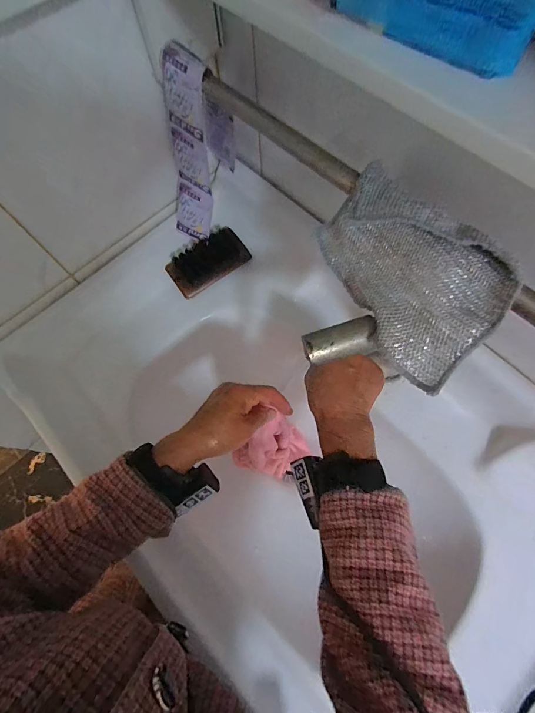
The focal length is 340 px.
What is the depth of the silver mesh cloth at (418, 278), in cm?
27.5
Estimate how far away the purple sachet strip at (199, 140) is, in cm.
45.9
